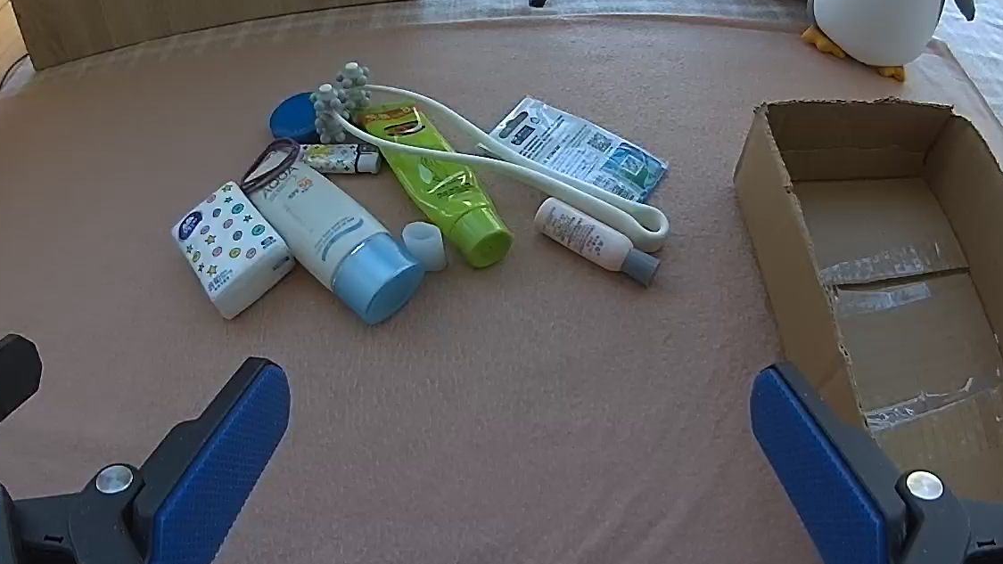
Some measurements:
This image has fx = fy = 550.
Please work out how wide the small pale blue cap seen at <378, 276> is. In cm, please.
approx. 4.1 centimetres

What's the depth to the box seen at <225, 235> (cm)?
approx. 28.6 centimetres

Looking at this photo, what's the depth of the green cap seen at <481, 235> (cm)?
approx. 28.3 centimetres

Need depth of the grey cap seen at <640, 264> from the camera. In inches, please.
approx. 11.0 inches

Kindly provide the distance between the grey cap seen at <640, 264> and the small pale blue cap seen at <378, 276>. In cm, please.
approx. 13.4 centimetres

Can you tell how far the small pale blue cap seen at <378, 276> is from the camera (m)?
approx. 0.266 metres

